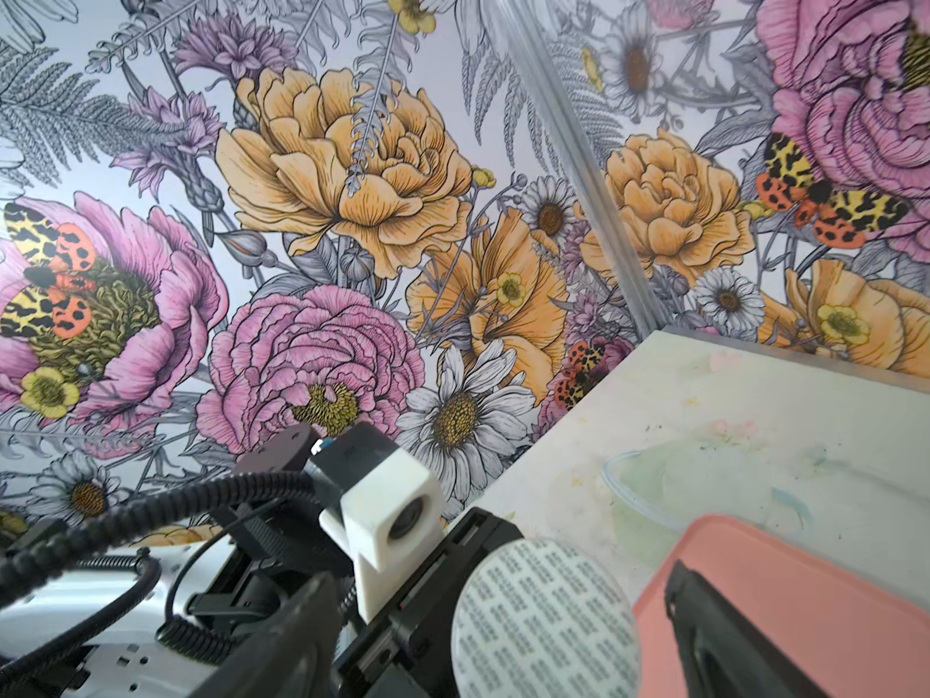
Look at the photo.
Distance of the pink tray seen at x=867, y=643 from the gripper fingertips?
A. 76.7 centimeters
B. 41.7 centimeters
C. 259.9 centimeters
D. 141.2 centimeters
B
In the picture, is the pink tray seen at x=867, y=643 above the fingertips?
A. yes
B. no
B
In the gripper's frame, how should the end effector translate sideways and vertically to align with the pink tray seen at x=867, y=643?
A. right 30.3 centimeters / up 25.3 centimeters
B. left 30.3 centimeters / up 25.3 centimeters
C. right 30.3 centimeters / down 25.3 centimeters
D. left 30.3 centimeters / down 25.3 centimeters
C
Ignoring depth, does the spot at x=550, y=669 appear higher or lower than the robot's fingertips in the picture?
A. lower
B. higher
A
